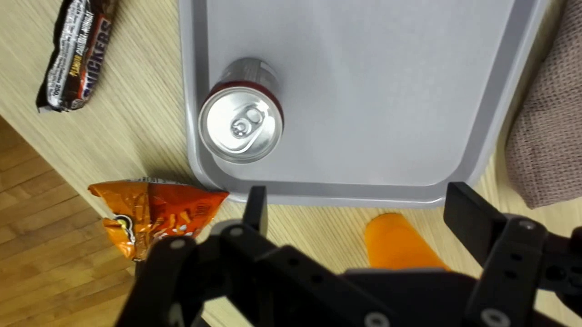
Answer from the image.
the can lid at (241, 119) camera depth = 8.5 inches
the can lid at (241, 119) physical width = 2.1 inches
